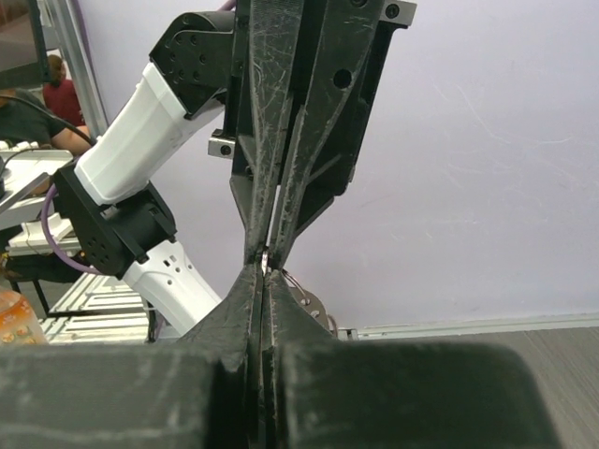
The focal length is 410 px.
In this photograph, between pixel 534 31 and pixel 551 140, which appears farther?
pixel 551 140

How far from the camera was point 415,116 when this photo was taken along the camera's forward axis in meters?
0.639

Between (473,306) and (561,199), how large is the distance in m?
0.240

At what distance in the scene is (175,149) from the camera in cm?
36.5

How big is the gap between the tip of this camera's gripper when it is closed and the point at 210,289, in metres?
0.331

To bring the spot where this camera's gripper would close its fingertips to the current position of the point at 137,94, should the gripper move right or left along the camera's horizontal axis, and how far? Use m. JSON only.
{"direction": "left", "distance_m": 0.120}

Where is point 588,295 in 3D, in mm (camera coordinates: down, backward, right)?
(130, -773, 528)

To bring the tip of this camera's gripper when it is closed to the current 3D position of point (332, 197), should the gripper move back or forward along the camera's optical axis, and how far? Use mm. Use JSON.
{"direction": "forward", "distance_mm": 63}

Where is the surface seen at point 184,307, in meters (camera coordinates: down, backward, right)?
(0.090, -0.430, -0.125)

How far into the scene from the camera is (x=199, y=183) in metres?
0.685

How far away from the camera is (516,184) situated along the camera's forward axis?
68.4cm

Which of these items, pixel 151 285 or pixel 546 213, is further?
pixel 546 213

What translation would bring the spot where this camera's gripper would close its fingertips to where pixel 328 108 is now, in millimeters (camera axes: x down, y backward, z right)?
(-66, -12, 25)

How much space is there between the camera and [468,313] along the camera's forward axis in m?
0.794

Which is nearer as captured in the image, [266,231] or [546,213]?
[266,231]

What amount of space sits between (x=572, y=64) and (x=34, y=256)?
141.8cm

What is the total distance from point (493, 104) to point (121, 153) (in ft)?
1.775

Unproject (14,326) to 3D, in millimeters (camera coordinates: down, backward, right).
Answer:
(167, -622, -465)

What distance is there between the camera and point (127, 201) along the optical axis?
426 millimetres

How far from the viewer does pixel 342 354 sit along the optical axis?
0.035 m

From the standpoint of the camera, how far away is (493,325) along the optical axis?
0.735 metres

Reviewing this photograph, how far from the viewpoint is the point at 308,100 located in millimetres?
160

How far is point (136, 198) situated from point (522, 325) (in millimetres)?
677

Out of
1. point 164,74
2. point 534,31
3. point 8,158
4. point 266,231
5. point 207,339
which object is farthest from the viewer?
point 534,31

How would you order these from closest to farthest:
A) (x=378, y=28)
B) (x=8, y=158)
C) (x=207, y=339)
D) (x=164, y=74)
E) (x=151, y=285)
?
(x=207, y=339)
(x=378, y=28)
(x=164, y=74)
(x=151, y=285)
(x=8, y=158)

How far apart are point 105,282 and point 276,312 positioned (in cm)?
99.8

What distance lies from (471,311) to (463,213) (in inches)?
8.14
